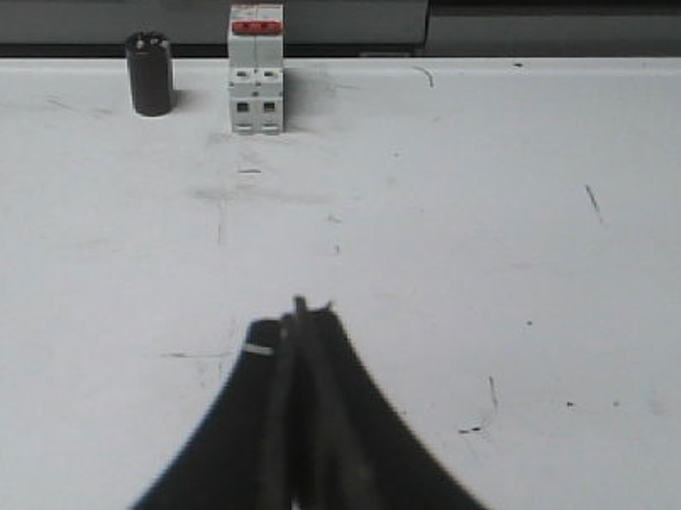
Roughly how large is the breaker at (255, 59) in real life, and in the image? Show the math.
Physical size ≈ 8.4 cm
Edge pixels: (255, 4), (255, 133)
Apparent size = 133 - 4 = 129 px
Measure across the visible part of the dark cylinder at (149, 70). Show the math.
Physical size ≈ 5.8 cm
Edge pixels: (146, 32), (153, 116)
Apparent size = √((153 - 146)² + (116 - 32)²) = 84 px
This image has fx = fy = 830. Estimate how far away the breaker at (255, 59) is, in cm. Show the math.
Distance from the camera = focal length × physical size / apparent size = 830 × 8.4 / 129 = 54.0 cm
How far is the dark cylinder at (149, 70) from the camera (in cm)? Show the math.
Distance from the camera = focal length × physical size / apparent size = 830 × 5.8 / 84 = 57.3 cm
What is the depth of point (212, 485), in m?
0.074
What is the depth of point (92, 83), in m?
0.603
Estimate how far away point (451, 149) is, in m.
0.540
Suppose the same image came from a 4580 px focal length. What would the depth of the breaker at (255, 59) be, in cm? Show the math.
Distance from the camera = focal length × physical size / apparent size = 4580 × 8.4 / 129 = 298.2 cm
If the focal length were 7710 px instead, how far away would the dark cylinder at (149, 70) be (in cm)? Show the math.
Distance from the camera = focal length × physical size / apparent size = 7710 × 5.8 / 84 = 532.4 cm
